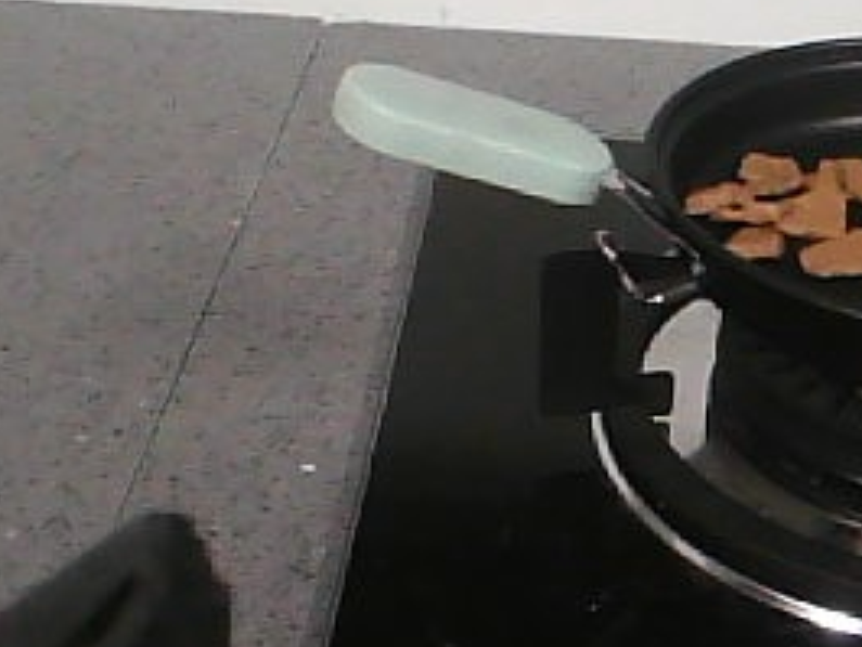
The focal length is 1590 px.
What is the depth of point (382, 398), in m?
0.46
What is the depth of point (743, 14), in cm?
67.8
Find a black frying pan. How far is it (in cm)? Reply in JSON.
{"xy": [818, 99], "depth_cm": 46.7}
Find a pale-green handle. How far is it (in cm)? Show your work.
Position in the image: (427, 121)
Edge pixels: (335, 94), (607, 172)
Span in the image = sqrt((607 - 335)^2 + (172 - 94)^2) = 283 px
Real span ≈ 6.3 cm
Depth = focal length * real span / span in the image = 1590 * 6.3 / 283 = 35.4 cm
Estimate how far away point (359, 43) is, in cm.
65.5
